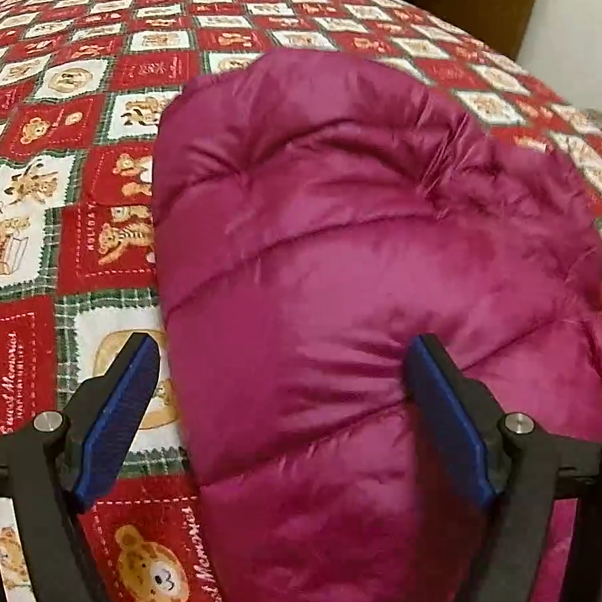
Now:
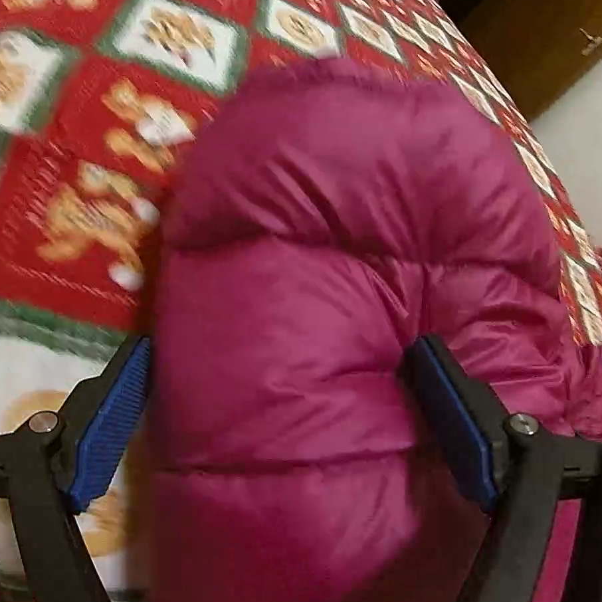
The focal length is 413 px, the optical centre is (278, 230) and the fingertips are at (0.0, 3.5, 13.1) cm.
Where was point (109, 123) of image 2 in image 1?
[121, 182]
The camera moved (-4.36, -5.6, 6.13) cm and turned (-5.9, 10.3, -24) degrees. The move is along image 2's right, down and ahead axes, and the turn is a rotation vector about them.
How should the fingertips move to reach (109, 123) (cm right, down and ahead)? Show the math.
Same point in image 1: (121, 182)
Lens distortion: large, but it mostly cancels out here
With the camera's turn undone = (121, 182) rotated by (5.9, -10.3, 24) degrees = (73, 50)
Disparity in y = 50 − 123 = -73 px
Pixels from centre = 50 − 230 = -180 px
Depth = (focal length × move down − pixels from centre × move ahead) / disparity = (413 × (-5.6) − (-180) × 6.13) / (-73) = (-2312.8 − (-1103.4)) / (-73) = -1209.4 / (-73) = 16.6 cm
Right of the camera ≈ -7.4 cm
Down from the camera ≈ -4.7 cm
Offset = (right, down, depth) − fingertips = (-7.4, -4.7, 16.6) − (0.0, 3.5, 13.1) = (-7.4, -8.2, 3.5) cm
Between the fingers? no
